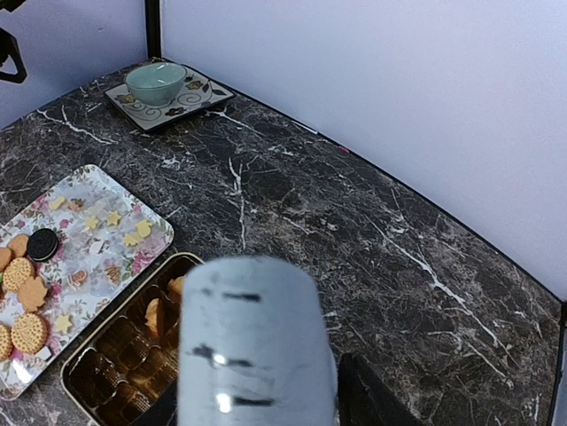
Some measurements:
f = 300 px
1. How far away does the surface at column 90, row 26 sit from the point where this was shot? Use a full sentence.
From the lens, the surface at column 90, row 26 is about 545 millimetres away.
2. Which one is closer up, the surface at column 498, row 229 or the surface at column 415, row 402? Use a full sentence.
Between the surface at column 498, row 229 and the surface at column 415, row 402, the lens is nearest to the surface at column 415, row 402.
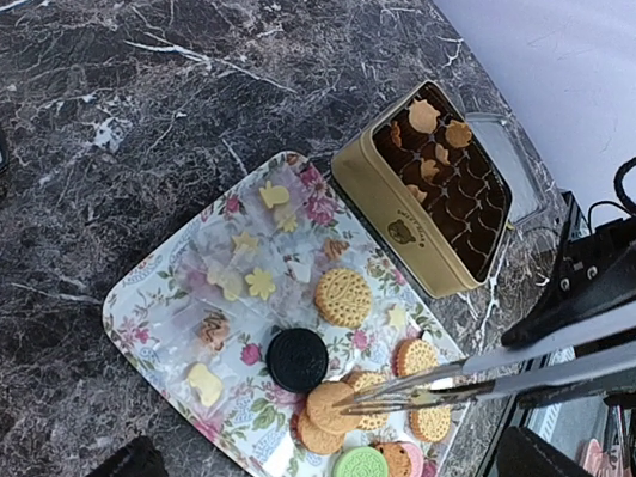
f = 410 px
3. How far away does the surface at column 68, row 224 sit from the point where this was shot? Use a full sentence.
From the lens, the surface at column 68, row 224 is about 230 millimetres away.
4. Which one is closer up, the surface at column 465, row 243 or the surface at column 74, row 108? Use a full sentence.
Between the surface at column 465, row 243 and the surface at column 74, row 108, the lens is nearest to the surface at column 74, row 108.
